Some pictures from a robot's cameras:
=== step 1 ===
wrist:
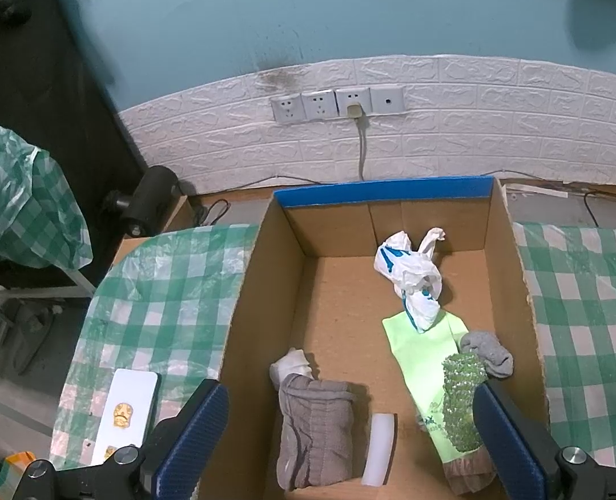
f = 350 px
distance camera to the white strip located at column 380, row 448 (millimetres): 261
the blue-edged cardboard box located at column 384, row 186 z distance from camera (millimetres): 325
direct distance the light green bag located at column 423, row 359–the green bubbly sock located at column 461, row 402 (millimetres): 75
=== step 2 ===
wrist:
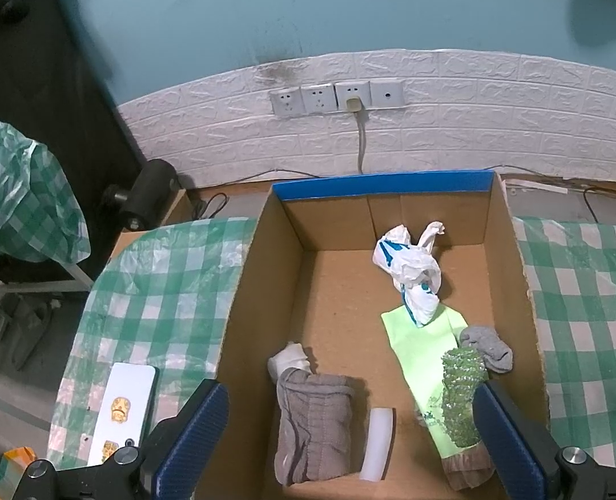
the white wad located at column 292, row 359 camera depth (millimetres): 318
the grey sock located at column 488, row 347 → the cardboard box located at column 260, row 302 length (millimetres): 205
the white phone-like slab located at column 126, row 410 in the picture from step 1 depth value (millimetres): 354
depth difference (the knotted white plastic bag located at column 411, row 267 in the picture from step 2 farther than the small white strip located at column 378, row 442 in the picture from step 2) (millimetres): 42
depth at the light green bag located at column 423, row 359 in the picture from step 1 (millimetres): 281
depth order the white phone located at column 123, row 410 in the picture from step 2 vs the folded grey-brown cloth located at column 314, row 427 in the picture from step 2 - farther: white phone
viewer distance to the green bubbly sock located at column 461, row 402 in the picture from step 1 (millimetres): 207
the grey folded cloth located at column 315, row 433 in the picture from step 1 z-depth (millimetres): 246
